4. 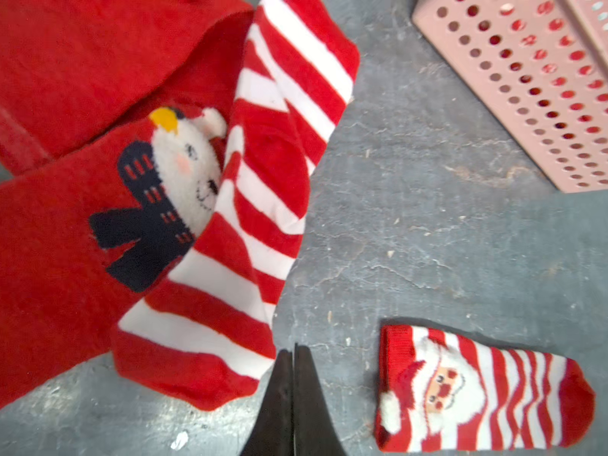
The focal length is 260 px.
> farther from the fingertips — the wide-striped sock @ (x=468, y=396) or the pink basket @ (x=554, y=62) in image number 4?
the pink basket
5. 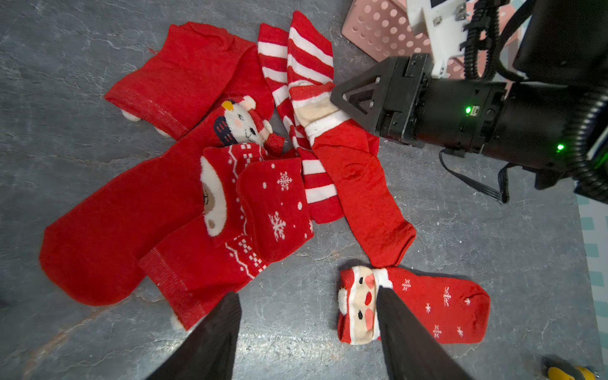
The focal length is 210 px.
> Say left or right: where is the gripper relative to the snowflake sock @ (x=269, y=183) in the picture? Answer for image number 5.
right
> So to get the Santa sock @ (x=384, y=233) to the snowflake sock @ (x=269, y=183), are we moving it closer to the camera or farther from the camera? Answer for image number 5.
closer
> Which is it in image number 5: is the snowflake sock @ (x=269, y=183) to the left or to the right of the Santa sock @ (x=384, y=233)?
left
